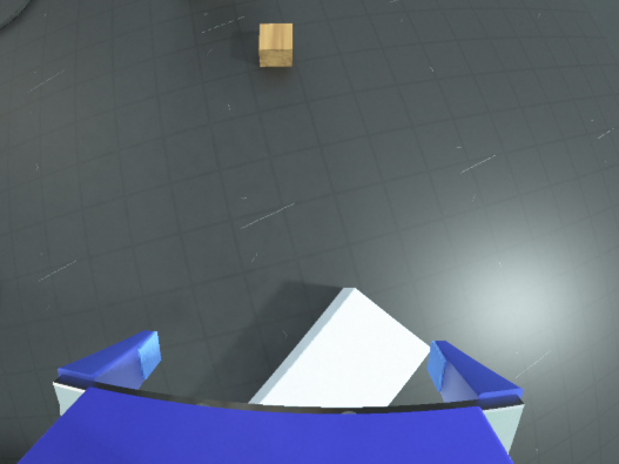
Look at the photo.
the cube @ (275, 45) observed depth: 23.7 cm.
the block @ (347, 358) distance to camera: 19.6 cm.
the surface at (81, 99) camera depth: 24.7 cm.
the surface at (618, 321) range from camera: 24.9 cm.
